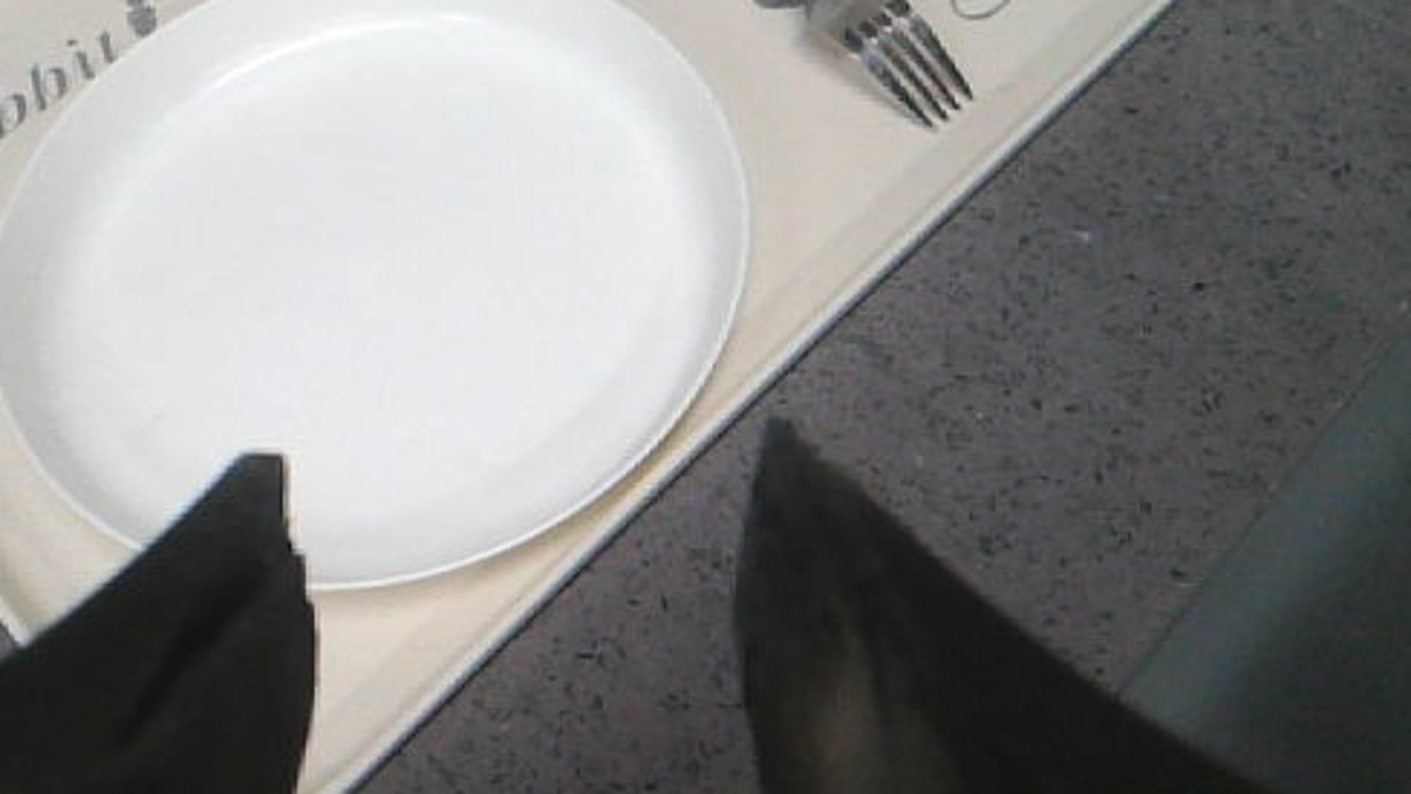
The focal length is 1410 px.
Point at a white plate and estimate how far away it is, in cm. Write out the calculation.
Pixel: (390, 223)
Endpoints: (24, 179), (717, 349)
Size in pixels = √((717 − 24)² + (349 − 179)²) = 714 px
Actual size ≈ 18.1 cm
Depth = focal length × actual size / size in pixels = 1410 × 18.1 / 714 = 35.7 cm
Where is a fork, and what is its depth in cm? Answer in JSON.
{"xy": [858, 12], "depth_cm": 37.2}
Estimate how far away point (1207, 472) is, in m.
0.31
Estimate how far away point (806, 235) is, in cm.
35.1
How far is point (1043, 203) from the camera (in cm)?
35.1
